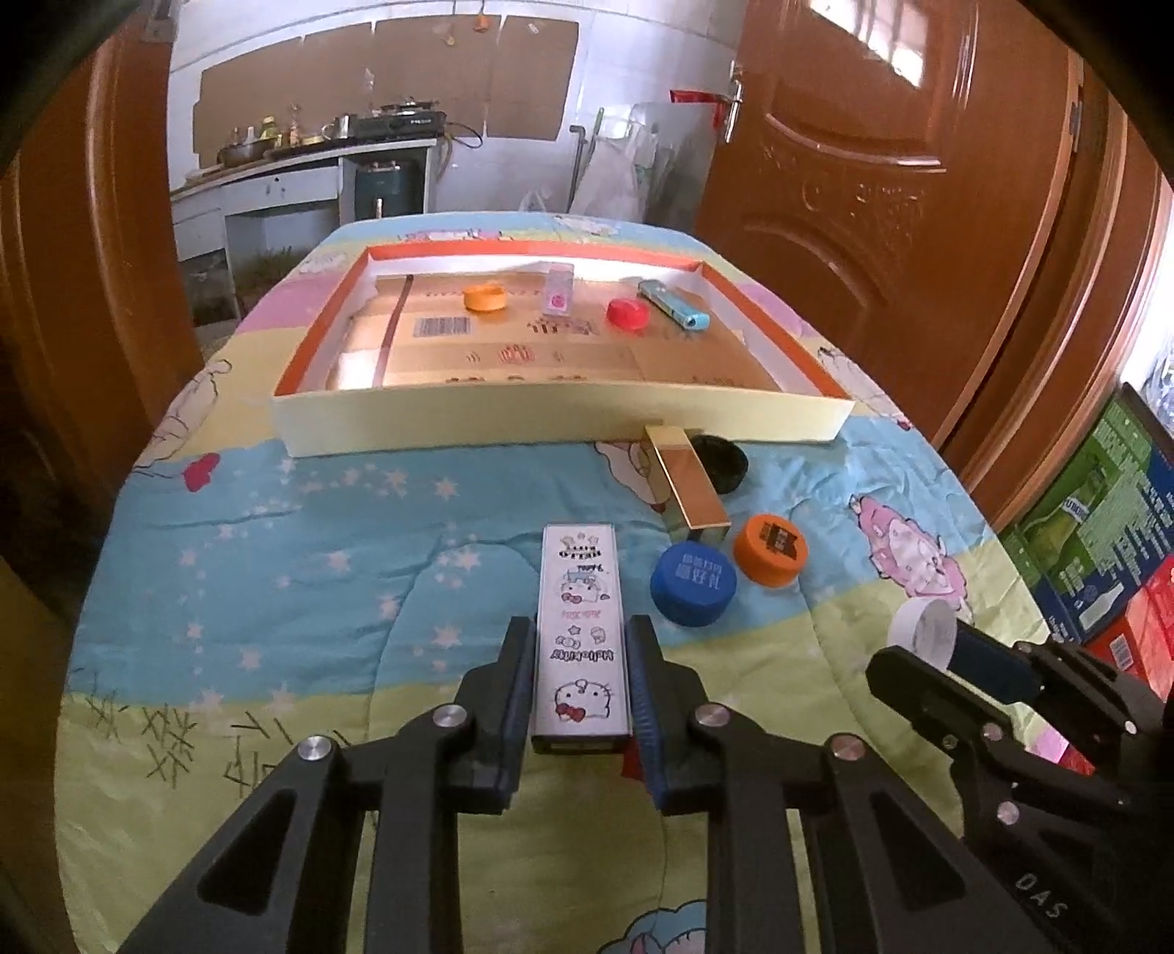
- Rotate the picture 90 degrees clockwise: which edge, bottom or top, is the bottle cap at (768, 548) now closer to? Return JSON.
- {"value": "bottom"}
- Is the Hello Kitty lighter's pixel column index in the image lower than the bottle cap at (768, 548)'s? Return JSON.
- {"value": "yes"}
